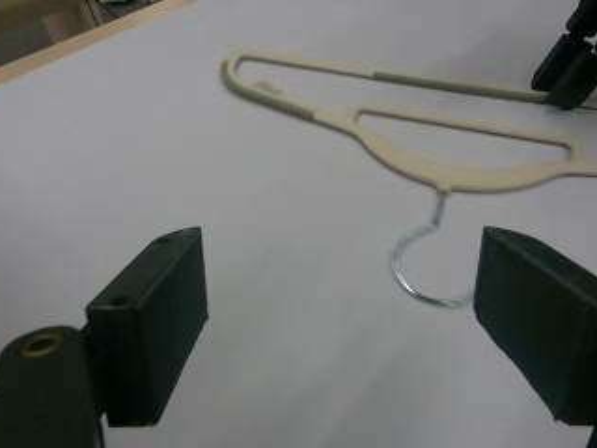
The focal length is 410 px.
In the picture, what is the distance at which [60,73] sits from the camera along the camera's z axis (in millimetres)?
377

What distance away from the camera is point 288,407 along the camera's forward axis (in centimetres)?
16.8

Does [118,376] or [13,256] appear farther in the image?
[13,256]

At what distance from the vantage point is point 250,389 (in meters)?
0.17

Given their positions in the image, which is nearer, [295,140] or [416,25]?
[295,140]

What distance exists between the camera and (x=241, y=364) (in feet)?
0.59

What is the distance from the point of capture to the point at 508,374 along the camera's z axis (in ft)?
0.56

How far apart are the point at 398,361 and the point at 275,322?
2.34 inches

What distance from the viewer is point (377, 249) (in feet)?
0.72

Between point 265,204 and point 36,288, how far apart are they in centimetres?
13.1

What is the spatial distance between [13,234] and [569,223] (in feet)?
1.06

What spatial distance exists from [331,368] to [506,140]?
0.662 ft

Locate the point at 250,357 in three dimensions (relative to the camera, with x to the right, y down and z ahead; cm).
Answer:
(-2.1, 6.0, 18.4)

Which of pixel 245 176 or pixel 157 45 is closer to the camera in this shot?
pixel 245 176

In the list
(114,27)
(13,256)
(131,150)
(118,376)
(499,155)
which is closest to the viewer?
(118,376)

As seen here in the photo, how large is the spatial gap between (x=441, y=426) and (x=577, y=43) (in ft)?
0.93

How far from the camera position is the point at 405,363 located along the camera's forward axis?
0.18m

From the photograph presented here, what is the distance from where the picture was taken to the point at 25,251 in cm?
23.5

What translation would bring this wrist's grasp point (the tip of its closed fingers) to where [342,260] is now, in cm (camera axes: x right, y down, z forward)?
(1.1, 1.2, 10.3)

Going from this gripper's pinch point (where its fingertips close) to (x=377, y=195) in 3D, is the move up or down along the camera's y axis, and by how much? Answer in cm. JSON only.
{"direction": "up", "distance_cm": 2.5}

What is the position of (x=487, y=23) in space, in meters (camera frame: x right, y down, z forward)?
(0.189, -0.200, 0.396)

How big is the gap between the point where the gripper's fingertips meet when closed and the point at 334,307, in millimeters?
91

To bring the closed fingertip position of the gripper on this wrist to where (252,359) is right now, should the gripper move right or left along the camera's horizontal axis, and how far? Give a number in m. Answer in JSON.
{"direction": "left", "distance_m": 0.033}

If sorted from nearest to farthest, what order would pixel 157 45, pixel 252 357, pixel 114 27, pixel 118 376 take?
pixel 118 376
pixel 252 357
pixel 157 45
pixel 114 27

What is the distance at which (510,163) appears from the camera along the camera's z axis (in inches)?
10.18

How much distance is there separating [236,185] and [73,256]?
0.10m

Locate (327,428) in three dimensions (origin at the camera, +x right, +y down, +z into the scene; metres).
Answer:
(0.012, 0.082, 0.162)
